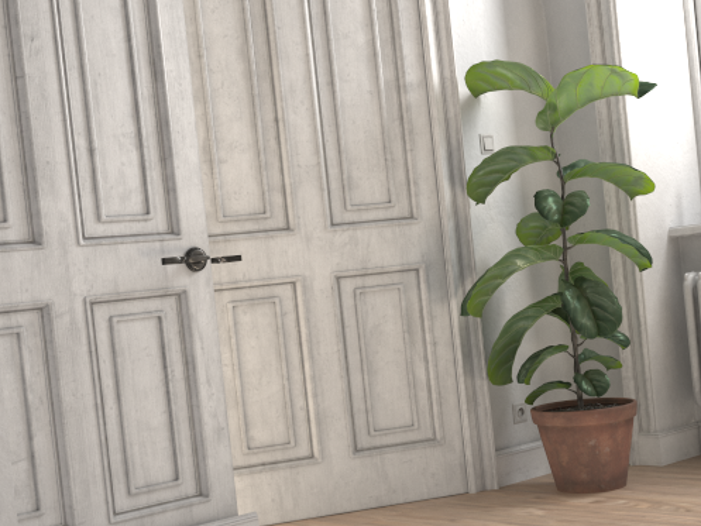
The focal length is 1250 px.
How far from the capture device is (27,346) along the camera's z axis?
145 inches

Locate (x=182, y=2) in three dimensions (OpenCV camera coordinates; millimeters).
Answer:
(-549, -851, 4123)

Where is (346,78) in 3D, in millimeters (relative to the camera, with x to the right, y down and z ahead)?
(-16, -693, 4739)

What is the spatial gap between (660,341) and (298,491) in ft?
5.25

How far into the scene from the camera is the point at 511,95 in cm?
511

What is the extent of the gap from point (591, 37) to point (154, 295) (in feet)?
7.12

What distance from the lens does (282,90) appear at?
463cm

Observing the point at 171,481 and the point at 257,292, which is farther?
the point at 257,292

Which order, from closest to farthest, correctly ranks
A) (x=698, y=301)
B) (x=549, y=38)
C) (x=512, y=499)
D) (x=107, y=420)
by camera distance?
(x=107, y=420), (x=512, y=499), (x=698, y=301), (x=549, y=38)

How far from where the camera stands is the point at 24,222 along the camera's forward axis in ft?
12.2

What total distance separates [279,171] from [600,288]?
1243 mm

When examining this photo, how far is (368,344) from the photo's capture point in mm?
4719

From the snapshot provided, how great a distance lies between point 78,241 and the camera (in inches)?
149

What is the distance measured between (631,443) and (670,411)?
501 mm

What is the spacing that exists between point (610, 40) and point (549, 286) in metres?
1.02

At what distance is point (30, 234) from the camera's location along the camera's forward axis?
371cm

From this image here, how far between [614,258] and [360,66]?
1286 millimetres

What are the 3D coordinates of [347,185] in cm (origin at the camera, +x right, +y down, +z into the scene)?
(-1, -29, 471)

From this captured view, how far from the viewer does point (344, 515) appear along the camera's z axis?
460cm

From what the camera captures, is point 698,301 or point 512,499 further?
point 698,301

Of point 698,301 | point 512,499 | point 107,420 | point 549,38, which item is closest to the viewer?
point 107,420

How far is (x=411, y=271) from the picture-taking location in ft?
15.7
